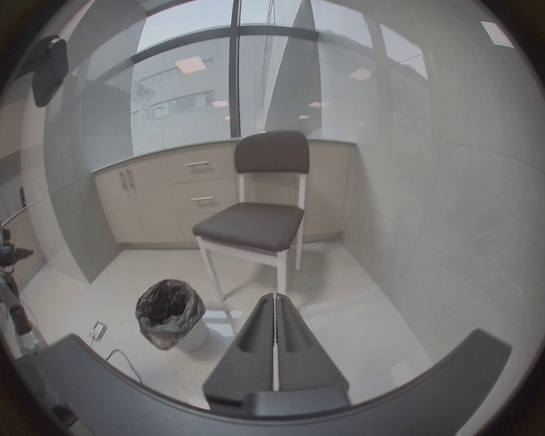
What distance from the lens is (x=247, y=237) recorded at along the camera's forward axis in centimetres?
43.4

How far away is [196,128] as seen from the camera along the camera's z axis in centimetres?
112.6

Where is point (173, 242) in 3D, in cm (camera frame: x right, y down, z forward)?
(-81.0, 19.9, 105.3)

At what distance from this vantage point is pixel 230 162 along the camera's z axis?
0.835m

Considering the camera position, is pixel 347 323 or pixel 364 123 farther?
pixel 364 123

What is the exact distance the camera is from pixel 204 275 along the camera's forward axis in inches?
34.03

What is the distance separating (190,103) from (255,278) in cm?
155.2

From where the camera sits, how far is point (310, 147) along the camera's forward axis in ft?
2.772

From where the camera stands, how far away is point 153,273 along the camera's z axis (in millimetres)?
830

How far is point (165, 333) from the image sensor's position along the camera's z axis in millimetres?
302

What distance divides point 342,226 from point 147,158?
4.889 ft

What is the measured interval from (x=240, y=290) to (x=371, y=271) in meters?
0.805

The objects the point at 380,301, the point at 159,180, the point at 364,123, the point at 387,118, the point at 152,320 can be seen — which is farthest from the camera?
the point at 159,180

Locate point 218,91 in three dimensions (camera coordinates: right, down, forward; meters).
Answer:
(-0.471, -1.098, 0.988)

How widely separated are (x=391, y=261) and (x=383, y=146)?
614 millimetres

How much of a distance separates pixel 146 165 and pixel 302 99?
1.396 metres

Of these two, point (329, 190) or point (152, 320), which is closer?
point (152, 320)

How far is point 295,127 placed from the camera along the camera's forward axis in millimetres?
1236

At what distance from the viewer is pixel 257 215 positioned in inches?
23.97

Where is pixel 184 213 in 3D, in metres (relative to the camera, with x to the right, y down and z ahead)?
(-0.615, -0.033, 0.932)

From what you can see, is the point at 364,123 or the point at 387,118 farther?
the point at 364,123

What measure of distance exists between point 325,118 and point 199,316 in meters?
1.649

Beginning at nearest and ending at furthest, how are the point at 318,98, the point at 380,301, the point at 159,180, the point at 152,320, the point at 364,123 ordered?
1. the point at 152,320
2. the point at 380,301
3. the point at 364,123
4. the point at 159,180
5. the point at 318,98
